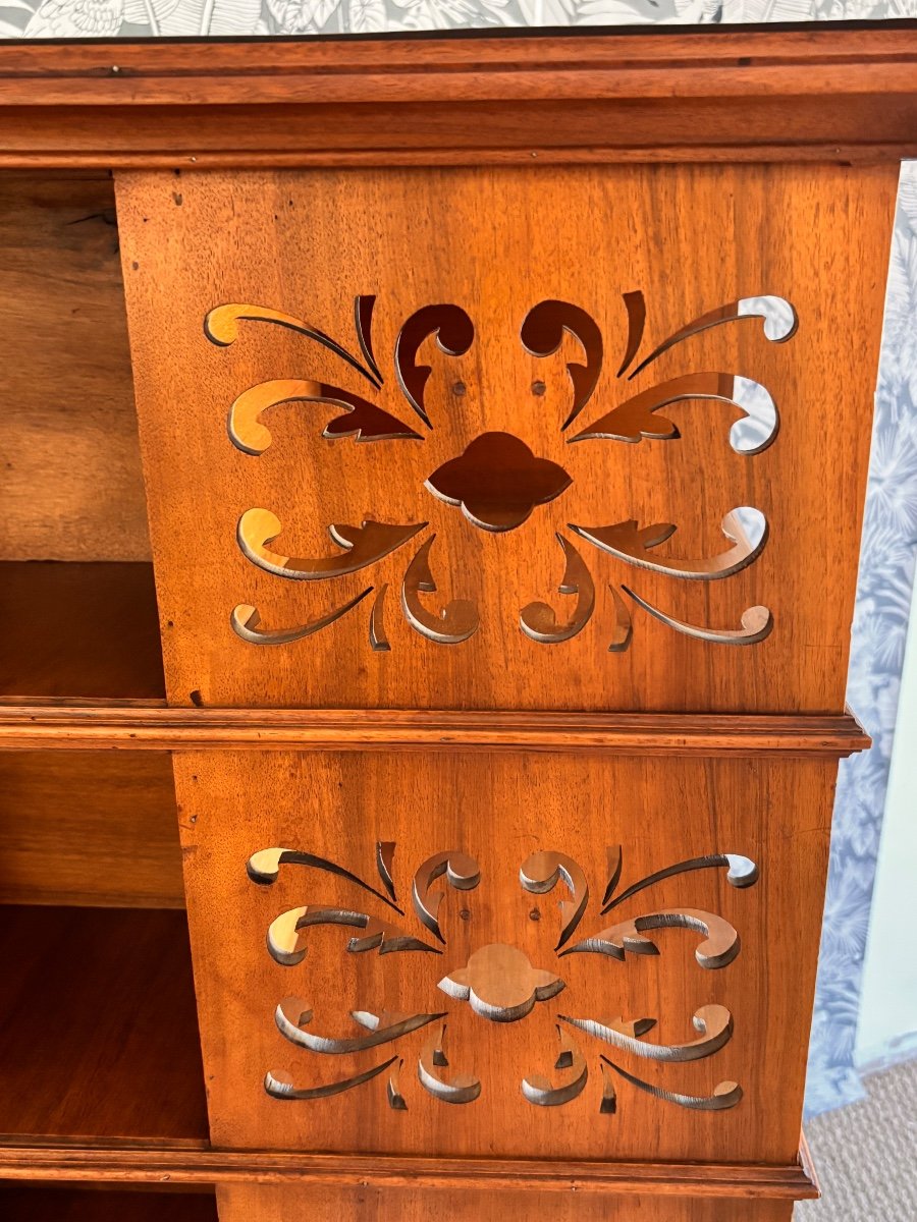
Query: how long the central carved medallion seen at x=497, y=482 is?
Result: 5.5 centimeters.
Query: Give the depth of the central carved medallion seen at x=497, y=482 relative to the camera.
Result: 56.4 centimeters.
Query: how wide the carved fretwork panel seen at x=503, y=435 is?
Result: 27.3 centimeters.
